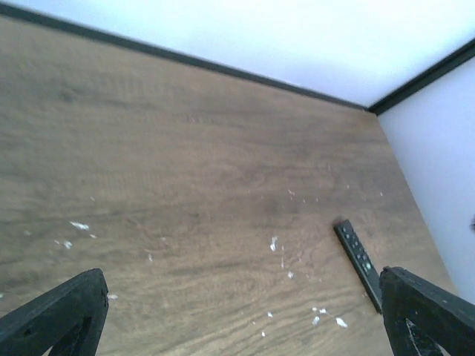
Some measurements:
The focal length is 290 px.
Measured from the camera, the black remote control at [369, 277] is 46.5cm away.
